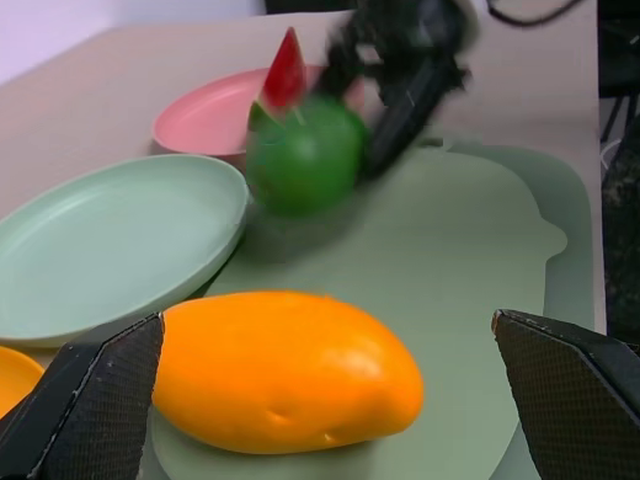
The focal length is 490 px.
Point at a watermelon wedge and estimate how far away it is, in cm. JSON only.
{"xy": [276, 99], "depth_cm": 38.9}
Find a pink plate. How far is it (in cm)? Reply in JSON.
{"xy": [204, 122], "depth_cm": 44.3}
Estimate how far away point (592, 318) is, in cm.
21.7
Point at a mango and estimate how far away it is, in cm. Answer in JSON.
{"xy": [267, 372], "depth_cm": 16.8}
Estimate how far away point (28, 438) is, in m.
0.060
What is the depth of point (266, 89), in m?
0.402
